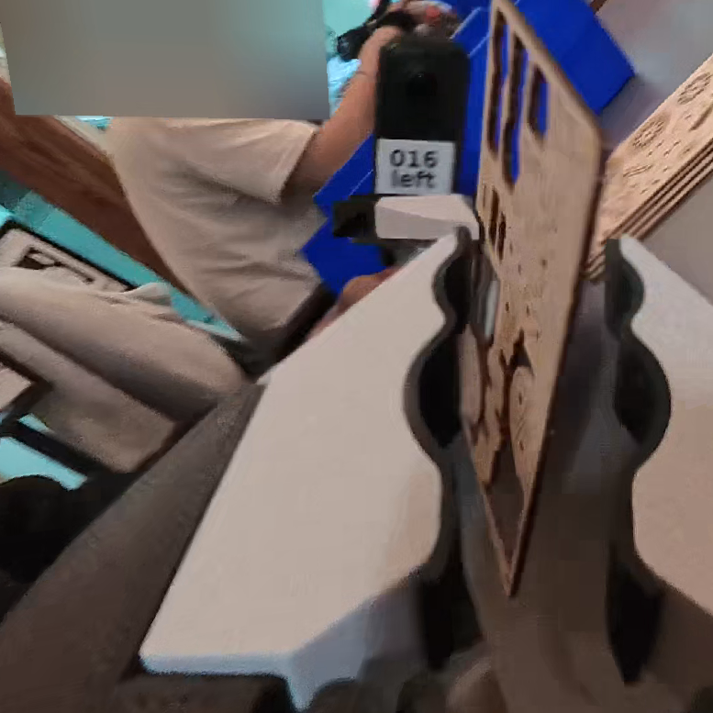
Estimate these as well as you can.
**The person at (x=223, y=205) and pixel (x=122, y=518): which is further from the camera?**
The person at (x=223, y=205).

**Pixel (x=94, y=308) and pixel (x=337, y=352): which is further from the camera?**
Pixel (x=94, y=308).

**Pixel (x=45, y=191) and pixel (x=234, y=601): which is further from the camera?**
Pixel (x=45, y=191).

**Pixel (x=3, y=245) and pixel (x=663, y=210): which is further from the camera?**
Pixel (x=3, y=245).

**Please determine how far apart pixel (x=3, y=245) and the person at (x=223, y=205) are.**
83.0 cm.

